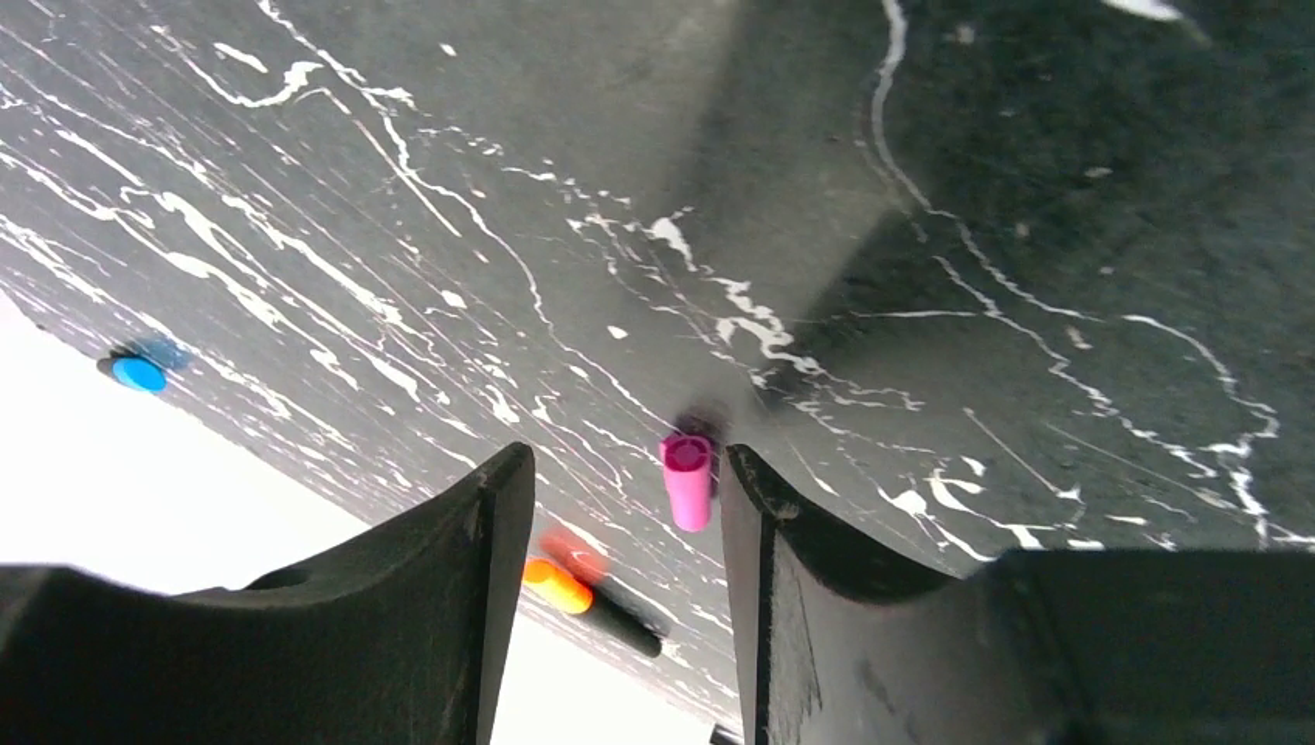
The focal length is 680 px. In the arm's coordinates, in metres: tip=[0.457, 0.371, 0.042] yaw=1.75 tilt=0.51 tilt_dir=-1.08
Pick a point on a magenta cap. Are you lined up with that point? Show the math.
Magenta cap: pixel (687, 449)
Going straight down, the gripper lands at: (662, 393)
Gap right in the image ≈ 0.010 m
Gap up in the image ≈ -0.013 m
Image right, in the arm's axes = (cos(yaw), sin(yaw)) = (cos(1.75), sin(1.75)) = (-0.178, 0.984)
Image up, in the arm's axes = (-sin(yaw), cos(yaw)) = (-0.984, -0.178)
Move = gap right × image right + gap up × image up = 0.010 × (-0.178, 0.984) + (-0.013) × (-0.984, -0.178) = (0.011, 0.012) m
New position = tip + move = (0.457, 0.371) + (0.011, 0.012) = (0.468, 0.383) m
Length of the move = √(0.011² + 0.012²) = 0.016 m
Lined up (within 0.02 m)? 0.016 < 0.02, so yes
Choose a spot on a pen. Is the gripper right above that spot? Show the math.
Pen: pixel (545, 578)
Going straight down, the gripper lands at: (662, 393)
Gap right in the image ≈ -0.059 m
Gap up in the image ≈ -0.219 m
Image right, in the arm's axes = (cos(yaw), sin(yaw)) = (cos(1.75), sin(1.75)) = (-0.178, 0.984)
Image up, in the arm's axes = (-sin(yaw), cos(yaw)) = (-0.984, -0.178)
Move = gap right × image right + gap up × image up = -0.059 × (-0.178, 0.984) + (-0.219) × (-0.984, -0.178) = (0.226, -0.019) m
New position = tip + move = (0.457, 0.371) + (0.226, -0.019) = (0.683, 0.352) m
Length of the move = √(0.226² + (-0.019)²) = 0.227 m
Lined up (within 0.02 m)? 0.227 ≥ 0.02, so no
